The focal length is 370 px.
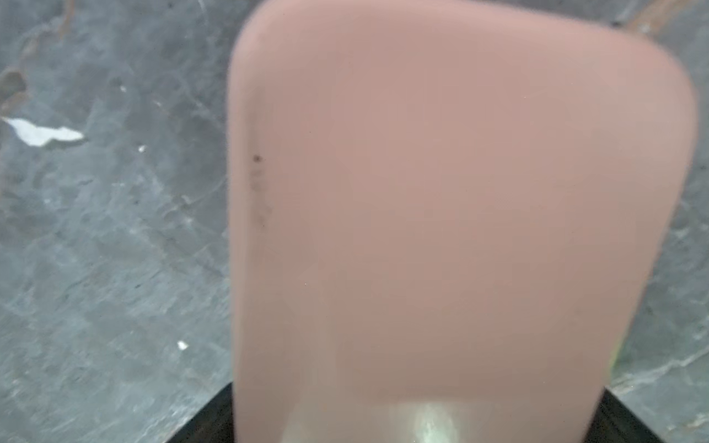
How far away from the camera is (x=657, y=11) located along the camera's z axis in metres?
0.06

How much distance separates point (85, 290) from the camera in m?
0.11

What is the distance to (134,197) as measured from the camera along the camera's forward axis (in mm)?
99

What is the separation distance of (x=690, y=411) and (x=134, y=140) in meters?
0.16

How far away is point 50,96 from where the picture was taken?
0.301 ft

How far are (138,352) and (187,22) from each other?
86 mm

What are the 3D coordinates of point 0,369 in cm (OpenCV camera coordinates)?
(-10.0, 3.9, 12.9)

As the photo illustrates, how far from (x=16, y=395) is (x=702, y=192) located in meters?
0.20

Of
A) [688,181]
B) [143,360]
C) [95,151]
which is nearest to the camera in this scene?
[688,181]

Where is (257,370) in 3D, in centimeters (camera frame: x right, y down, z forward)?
(-1.7, 2.5, 7.4)

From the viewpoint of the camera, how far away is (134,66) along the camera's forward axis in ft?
0.28

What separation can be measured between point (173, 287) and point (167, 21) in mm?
61

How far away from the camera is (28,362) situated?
0.13 metres

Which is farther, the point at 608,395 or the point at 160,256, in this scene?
the point at 160,256

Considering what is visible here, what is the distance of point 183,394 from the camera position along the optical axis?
123 millimetres

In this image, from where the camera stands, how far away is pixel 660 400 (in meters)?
0.10

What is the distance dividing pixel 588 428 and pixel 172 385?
11.2cm

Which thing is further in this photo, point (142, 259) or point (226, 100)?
point (142, 259)

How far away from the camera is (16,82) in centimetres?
9.2

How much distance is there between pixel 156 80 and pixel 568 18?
0.289 feet

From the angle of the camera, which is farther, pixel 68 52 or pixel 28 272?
pixel 28 272

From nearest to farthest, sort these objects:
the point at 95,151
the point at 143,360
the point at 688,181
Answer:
the point at 688,181 < the point at 95,151 < the point at 143,360

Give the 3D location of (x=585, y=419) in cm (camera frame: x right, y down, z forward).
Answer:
(4.9, 3.9, 7.4)
